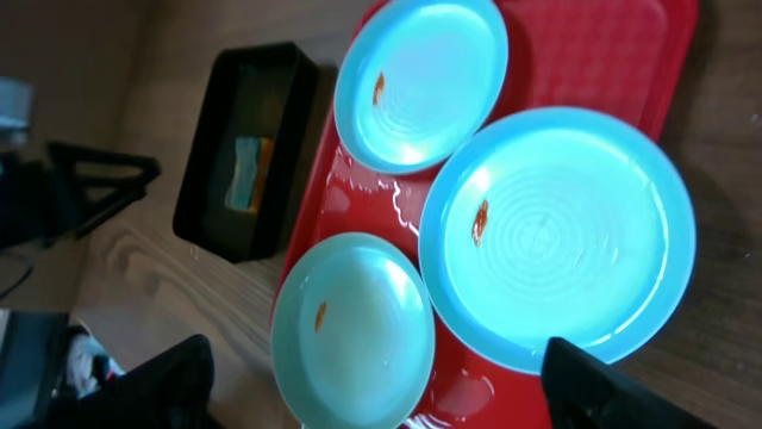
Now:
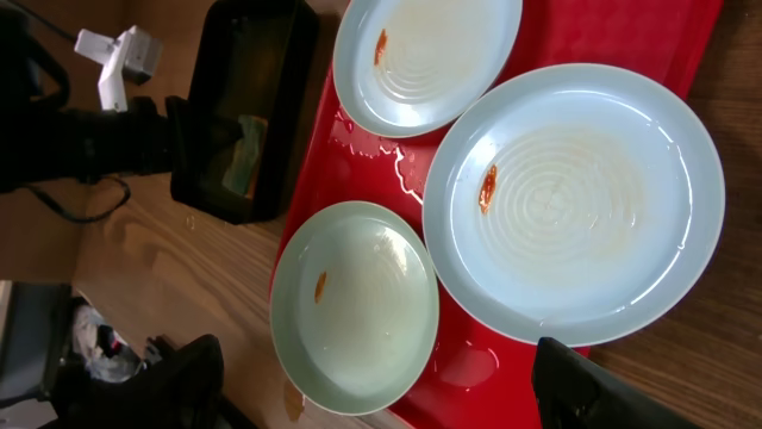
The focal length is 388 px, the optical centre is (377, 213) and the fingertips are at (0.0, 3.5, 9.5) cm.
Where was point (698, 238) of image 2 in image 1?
[673, 271]
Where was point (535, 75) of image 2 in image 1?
[521, 117]
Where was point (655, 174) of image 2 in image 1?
[634, 210]
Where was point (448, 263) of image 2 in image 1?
[443, 293]
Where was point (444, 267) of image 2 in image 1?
[439, 297]
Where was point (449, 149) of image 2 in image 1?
[443, 184]
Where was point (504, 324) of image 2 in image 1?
[498, 353]
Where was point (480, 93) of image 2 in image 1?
[471, 133]
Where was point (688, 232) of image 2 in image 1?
[665, 265]
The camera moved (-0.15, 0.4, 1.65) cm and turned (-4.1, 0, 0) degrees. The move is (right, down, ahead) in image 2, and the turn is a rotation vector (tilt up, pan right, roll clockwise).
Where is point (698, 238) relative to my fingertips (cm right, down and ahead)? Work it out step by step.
Same point in image 1: (673, 271)
Lens distortion: small
Corrected for the turn = (673, 271) rotated by (4.1, 0, 0) degrees = (671, 243)
Parallax in x = 671 − 698 = -27 px
Pixels from centre = 671 − 377 = 294 px
Depth = (focal length × move right − pixels from centre × move ahead) / parallax = (388 × (-0.15) − 294 × 1.65) / (-27) = (-58.2 − 485.1) / (-27) = -543.3 / (-27) = 20.1 cm
Right of the camera ≈ 16.9 cm
Down from the camera ≈ 1.4 cm
Offset = (right, down, depth) − fingertips = (16.9, 1.4, 20.1) − (0.0, 3.5, 9.5) = (16.9, -2.1, 10.6) cm
Between the fingers? no
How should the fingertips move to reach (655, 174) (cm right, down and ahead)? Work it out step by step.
Same point in image 1: (634, 210)
Lens distortion: small
Corrected for the turn = (634, 210) rotated by (4.1, 0, 0) degrees = (635, 182)
Parallax in x = 635 − 655 = -20 px
Pixels from centre = 635 − 377 = 258 px
Depth = (focal length × move right − pixels from centre × move ahead) / parallax = (388 × (-0.15) − 258 × 1.65) / (-20) = (-58.2 − 425.7) / (-20) = -483.9 / (-20) = 24.2 cm
Right of the camera ≈ 17.6 cm
Down from the camera ≈ -2.4 cm
Offset = (right, down, depth) − fingertips = (17.6, -2.4, 24.2) − (0.0, 3.5, 9.5) = (17.6, -5.9, 14.7) cm
Between the fingers? no
